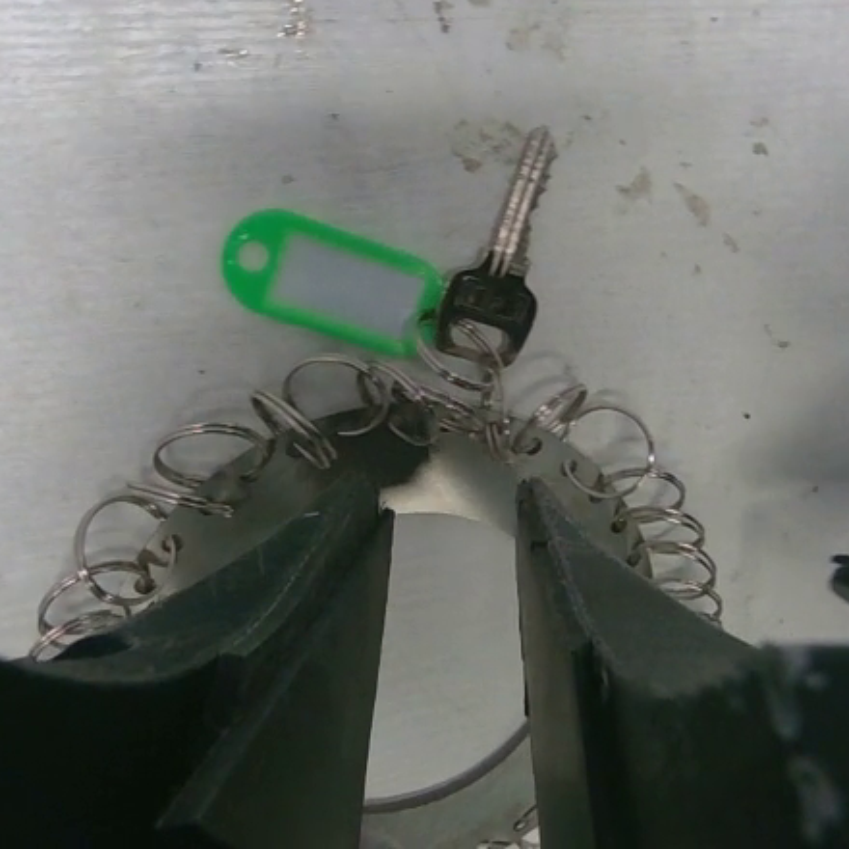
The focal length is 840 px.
Question: Suppose the gripper extends 29 mm forward. Do the fingertips end up beyond the point level with the key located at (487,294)?
a) Yes
b) No
Answer: b) No

Question: In the picture, would the key be moved right or left to get to the green tag?
a) left
b) right
Answer: a) left

Question: Suppose the gripper extends 70 mm forward. Do the fingertips end up beyond the point level with the green tag?
a) Yes
b) No
Answer: a) Yes

